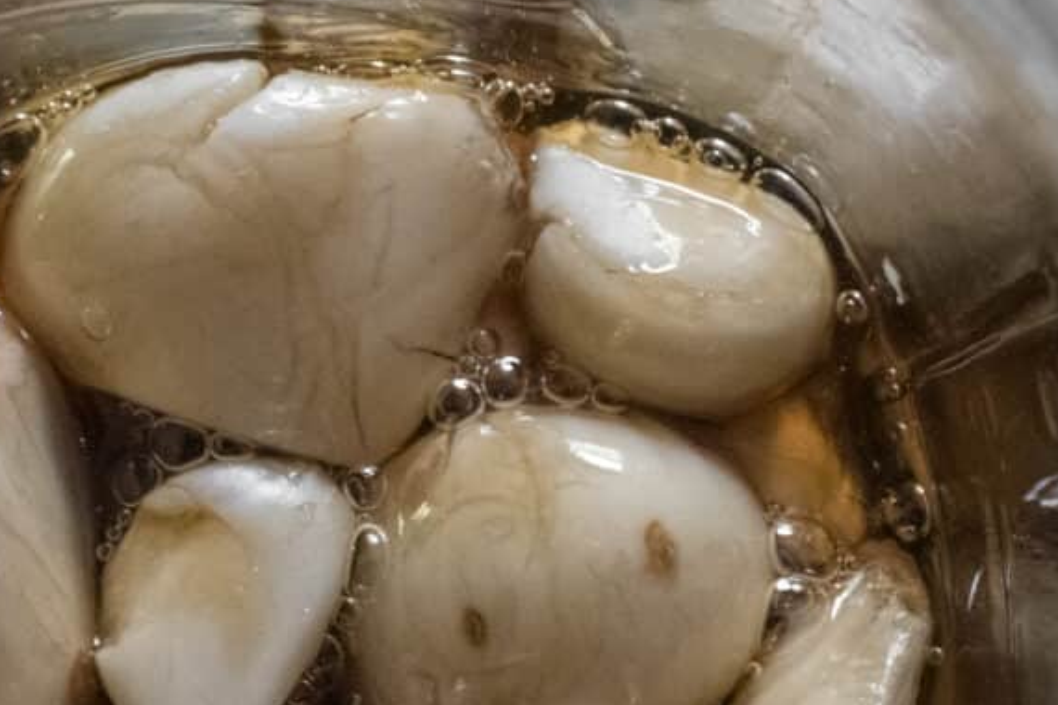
**Question:** Tell me the distance between the camera and the large garlic clove at 266,251. Use cm. Tell me briefly.
**Answer:** Roughly 13.7 centimeters from the viewpoint.

**Question:** I'm about to grab the large garlic clove at 266,251. How wide is it? Use cm. Tell me briefly.
**Answer:** Approximately 2.2 centimeters.

